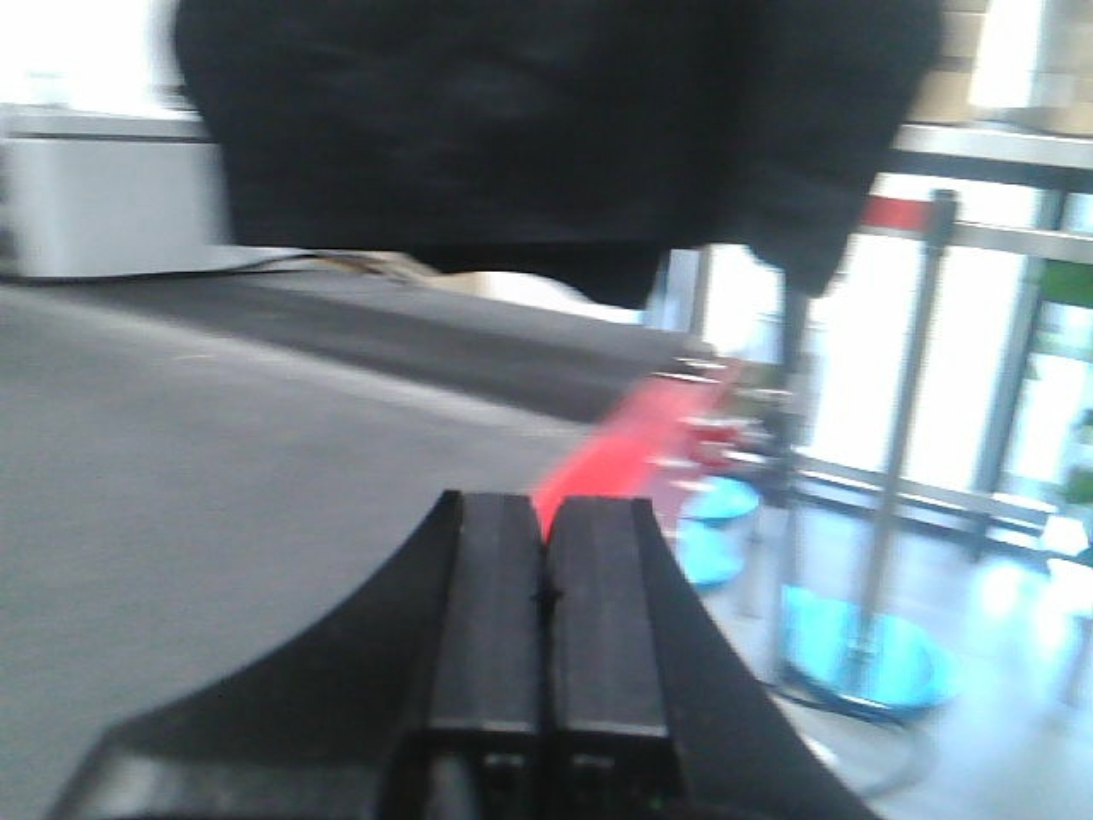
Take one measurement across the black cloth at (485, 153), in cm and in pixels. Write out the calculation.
Real size ≈ 56.2 cm
Opposite edges: (221, 153), (888, 153)
Size in the image = 888 - 221 = 667 px
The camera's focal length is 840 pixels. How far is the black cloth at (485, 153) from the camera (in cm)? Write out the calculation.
Distance = focal length × real size / size in the image = 840 × 56.2 / 667 = 70.8 cm
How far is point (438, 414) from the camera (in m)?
0.58
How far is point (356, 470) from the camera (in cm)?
49.0
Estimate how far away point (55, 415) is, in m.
0.50
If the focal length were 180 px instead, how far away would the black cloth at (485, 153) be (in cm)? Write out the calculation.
Distance = focal length × real size / size in the image = 180 × 56.2 / 667 = 15.2 cm
